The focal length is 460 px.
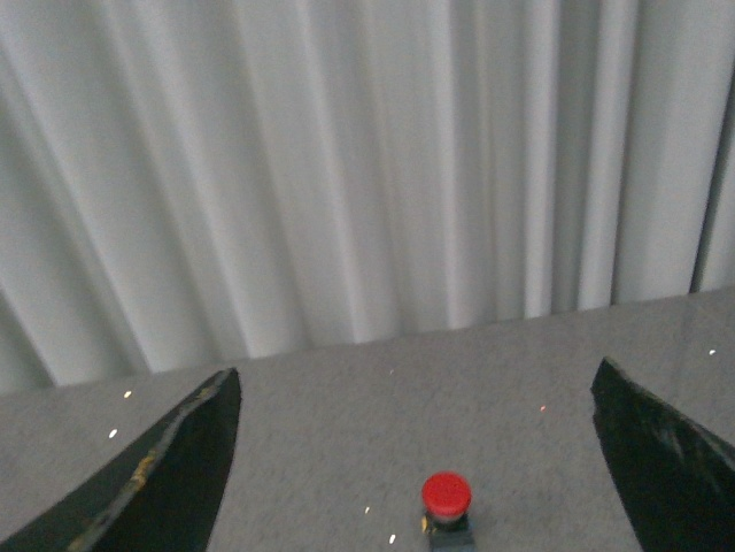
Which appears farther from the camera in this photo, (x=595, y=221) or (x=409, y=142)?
(x=595, y=221)

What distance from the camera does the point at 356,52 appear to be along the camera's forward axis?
0.535 m

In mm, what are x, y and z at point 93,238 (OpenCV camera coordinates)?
(-357, -58, 593)

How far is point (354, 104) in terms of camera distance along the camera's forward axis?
0.555 metres

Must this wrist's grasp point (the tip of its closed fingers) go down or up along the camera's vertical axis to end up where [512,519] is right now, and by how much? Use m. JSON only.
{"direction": "down", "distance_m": 0.191}

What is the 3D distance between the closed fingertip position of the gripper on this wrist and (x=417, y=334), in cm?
61.0

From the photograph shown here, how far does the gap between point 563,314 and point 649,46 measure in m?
0.366

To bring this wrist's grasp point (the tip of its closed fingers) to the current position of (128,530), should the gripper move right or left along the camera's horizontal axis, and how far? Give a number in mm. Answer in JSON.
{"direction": "left", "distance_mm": 41}

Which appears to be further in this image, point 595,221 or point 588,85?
point 595,221

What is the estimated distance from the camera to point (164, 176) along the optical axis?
0.601 m

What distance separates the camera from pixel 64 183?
1.970ft

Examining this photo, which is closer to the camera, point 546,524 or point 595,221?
point 546,524

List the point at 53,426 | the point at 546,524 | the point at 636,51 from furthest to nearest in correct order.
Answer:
1. the point at 53,426
2. the point at 636,51
3. the point at 546,524

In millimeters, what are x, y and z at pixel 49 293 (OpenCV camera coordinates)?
(-455, 16, 652)

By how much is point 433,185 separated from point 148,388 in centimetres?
50.5

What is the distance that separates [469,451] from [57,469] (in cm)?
48.7

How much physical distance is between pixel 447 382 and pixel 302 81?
409 millimetres

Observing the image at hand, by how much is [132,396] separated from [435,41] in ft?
2.041

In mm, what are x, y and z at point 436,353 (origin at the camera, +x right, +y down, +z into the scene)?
(99, 100, 650)

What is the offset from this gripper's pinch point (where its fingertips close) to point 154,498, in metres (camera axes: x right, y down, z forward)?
(-0.040, 0.010, -0.036)

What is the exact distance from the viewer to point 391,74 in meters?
0.551

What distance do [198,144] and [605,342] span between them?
1.927 feet

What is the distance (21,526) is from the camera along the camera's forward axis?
481 mm

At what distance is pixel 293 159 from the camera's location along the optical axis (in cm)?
59.0

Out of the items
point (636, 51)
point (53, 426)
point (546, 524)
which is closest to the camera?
point (546, 524)

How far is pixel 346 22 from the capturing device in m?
0.516

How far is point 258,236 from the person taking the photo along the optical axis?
630mm
